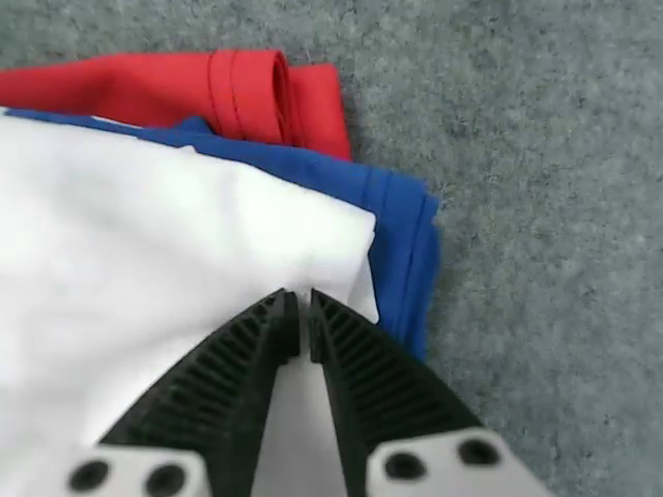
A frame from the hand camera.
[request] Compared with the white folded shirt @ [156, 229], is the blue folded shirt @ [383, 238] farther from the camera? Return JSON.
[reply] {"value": true}
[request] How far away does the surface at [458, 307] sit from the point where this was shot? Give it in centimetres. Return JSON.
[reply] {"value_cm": 18.7}
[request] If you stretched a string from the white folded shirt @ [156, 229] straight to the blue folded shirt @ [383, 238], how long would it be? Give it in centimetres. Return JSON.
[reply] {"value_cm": 7.2}
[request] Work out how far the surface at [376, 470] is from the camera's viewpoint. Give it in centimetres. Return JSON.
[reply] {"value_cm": 7.5}
